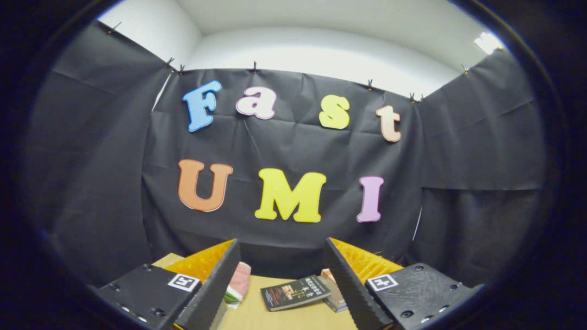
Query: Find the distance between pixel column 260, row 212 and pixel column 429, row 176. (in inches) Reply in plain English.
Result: The segment joining pixel column 260, row 212 and pixel column 429, row 176 has a length of 42.0 inches.
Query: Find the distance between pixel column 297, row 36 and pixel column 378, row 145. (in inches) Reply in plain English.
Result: The segment joining pixel column 297, row 36 and pixel column 378, row 145 has a length of 55.6 inches.
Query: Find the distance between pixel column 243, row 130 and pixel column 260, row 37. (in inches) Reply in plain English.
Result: The segment joining pixel column 243, row 130 and pixel column 260, row 37 has a length of 49.4 inches.
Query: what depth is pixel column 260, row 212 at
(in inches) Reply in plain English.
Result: Pixel column 260, row 212 sits 33.8 inches from the camera.
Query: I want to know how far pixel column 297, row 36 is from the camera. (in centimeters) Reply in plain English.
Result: Relative to the camera, pixel column 297, row 36 sits at a depth of 125.5 centimeters.
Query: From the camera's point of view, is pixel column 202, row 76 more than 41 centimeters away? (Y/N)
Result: Y
